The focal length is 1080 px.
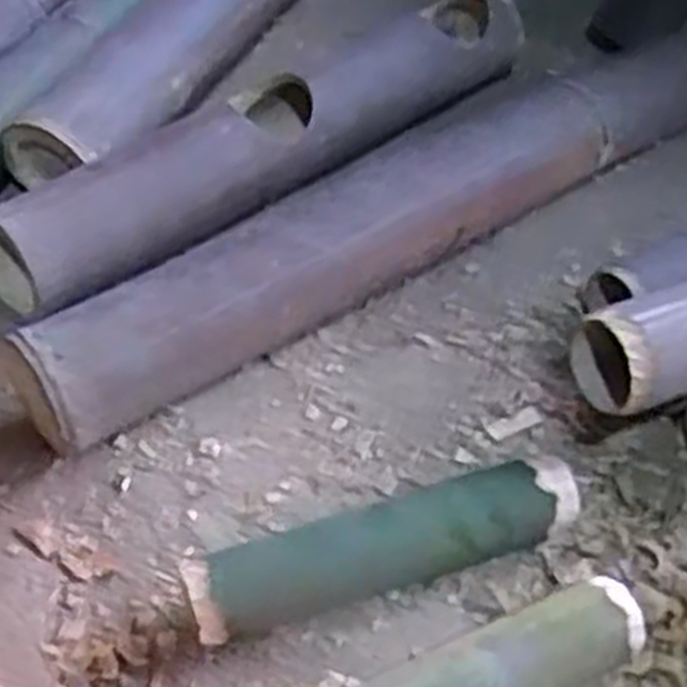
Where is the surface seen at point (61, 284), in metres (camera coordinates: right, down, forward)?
(-0.182, -0.037, 0.715)

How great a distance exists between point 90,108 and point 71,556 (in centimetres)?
36.4

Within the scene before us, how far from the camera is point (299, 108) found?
890 millimetres

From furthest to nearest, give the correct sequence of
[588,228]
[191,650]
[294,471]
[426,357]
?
[588,228] > [426,357] > [294,471] > [191,650]

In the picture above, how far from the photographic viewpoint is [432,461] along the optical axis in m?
0.675

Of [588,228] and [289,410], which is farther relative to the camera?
[588,228]

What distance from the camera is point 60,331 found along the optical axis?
2.105 feet

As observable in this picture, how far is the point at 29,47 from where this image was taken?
2.924 feet

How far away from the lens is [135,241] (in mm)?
732

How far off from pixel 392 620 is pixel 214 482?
14.1 centimetres

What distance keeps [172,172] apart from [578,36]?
16.21 inches

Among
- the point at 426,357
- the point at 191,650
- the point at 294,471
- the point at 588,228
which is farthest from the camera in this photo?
the point at 588,228

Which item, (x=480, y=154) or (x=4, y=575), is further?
(x=480, y=154)

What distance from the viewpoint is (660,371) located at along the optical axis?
0.586 m

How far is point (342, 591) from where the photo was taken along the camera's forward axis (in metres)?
0.597

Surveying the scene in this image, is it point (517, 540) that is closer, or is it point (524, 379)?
point (517, 540)

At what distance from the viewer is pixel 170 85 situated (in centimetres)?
85.3

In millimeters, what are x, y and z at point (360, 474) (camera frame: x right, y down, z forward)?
(10, 81, 664)

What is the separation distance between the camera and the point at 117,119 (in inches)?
32.43

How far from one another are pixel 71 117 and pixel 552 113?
1.158ft

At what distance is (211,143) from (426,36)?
0.221 m

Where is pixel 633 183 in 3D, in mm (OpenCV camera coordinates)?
(235, -129, 873)

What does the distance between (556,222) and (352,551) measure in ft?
1.145
